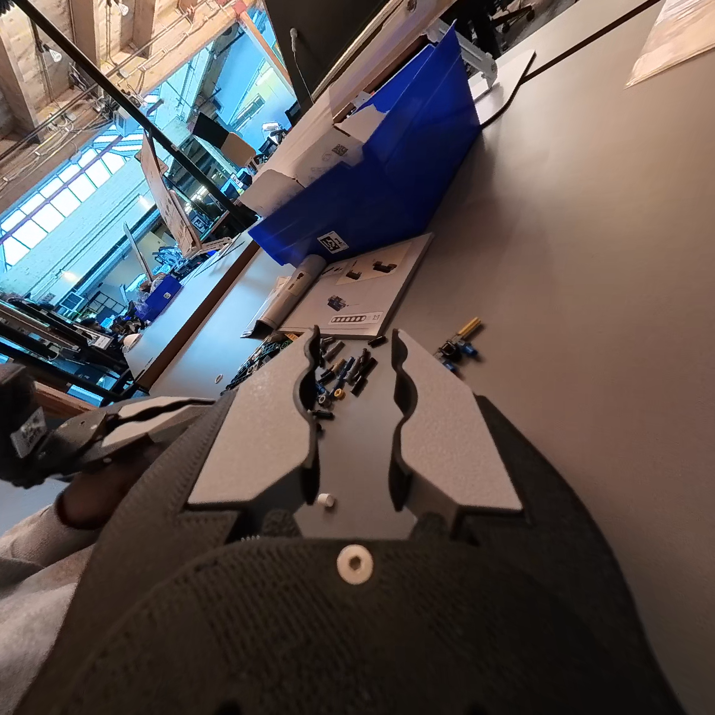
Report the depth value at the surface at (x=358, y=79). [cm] 37.7cm
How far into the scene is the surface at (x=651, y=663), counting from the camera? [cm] 4.3cm
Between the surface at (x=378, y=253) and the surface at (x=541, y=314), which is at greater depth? The surface at (x=378, y=253)
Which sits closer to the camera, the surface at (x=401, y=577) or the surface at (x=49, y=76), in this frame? The surface at (x=401, y=577)
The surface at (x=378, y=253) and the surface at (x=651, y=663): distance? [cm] 34.9cm
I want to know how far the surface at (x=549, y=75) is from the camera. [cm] 33.4cm
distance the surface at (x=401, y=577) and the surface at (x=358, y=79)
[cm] 50.6cm
